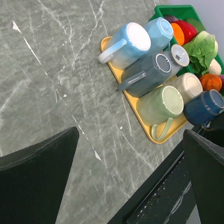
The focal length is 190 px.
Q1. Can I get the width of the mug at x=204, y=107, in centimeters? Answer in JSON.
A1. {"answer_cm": 6.2}

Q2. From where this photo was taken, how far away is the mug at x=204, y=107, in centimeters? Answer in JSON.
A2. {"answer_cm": 41.9}

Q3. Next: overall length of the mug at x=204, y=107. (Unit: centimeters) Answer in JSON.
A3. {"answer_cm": 9.6}

